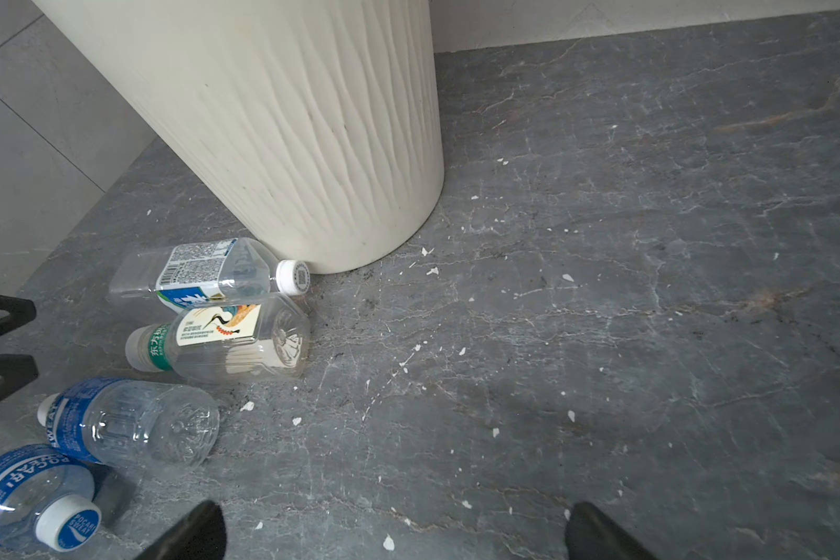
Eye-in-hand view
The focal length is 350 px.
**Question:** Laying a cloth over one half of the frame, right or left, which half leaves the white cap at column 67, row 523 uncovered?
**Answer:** Right.

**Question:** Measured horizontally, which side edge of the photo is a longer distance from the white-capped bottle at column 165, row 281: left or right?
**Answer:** Right.

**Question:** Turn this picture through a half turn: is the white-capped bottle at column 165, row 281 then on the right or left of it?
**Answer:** Right.

